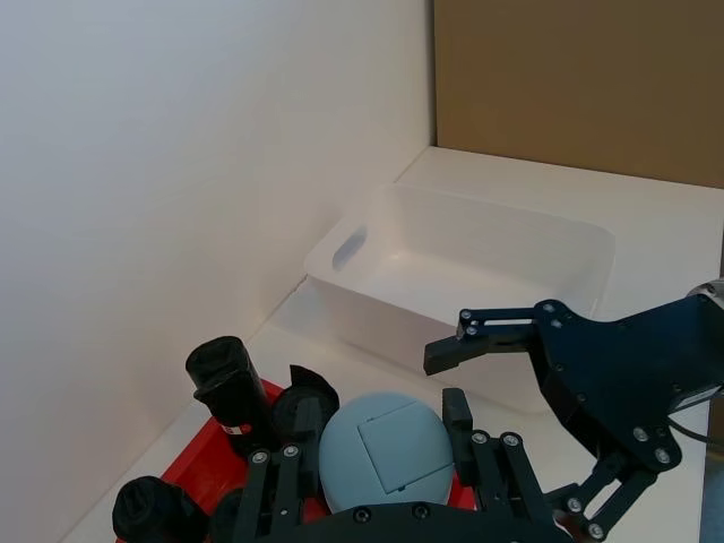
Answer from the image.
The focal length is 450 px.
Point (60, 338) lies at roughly 14.5 inches from the camera.
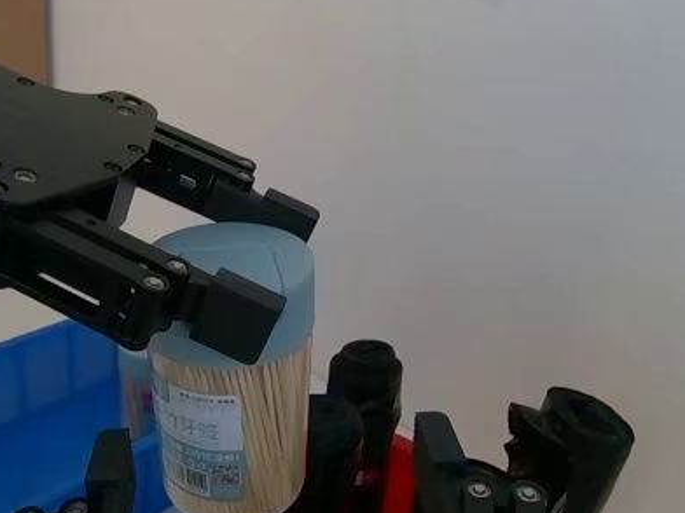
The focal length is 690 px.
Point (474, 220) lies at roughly 20.1 inches from the camera.
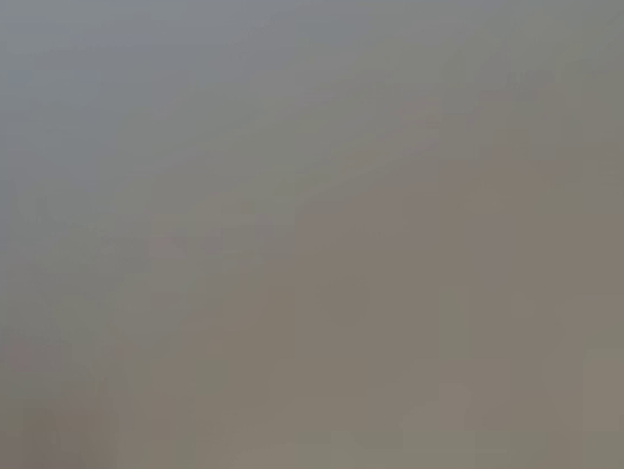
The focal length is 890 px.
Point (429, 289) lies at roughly 16.3 inches from the camera.
